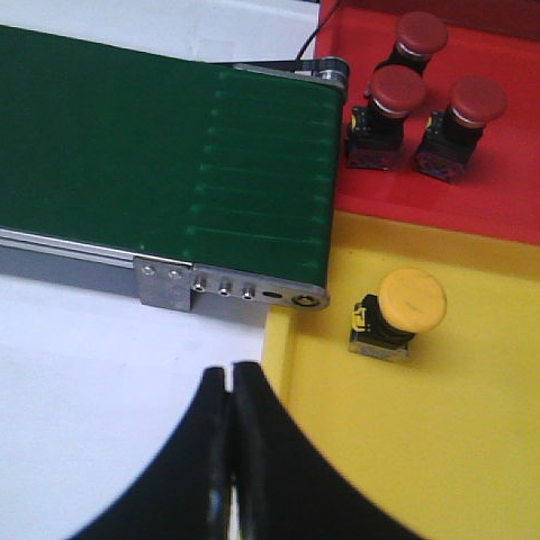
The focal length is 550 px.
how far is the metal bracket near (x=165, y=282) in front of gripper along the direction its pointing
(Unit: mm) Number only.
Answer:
208
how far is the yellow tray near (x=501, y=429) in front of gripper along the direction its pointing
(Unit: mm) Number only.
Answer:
193
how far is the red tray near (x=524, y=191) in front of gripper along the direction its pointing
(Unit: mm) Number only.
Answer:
327
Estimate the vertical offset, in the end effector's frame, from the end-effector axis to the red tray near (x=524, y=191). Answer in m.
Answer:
down 0.034
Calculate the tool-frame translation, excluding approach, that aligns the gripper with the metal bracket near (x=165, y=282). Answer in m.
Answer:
left 0.041 and down 0.060
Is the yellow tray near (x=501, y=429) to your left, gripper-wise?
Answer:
No
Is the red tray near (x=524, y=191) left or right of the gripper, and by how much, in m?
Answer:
right 0.225
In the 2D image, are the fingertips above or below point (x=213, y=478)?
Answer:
Above
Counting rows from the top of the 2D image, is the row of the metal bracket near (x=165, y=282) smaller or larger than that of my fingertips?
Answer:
Smaller
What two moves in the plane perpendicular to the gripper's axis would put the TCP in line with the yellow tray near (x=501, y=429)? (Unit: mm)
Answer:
right 167 and down 152
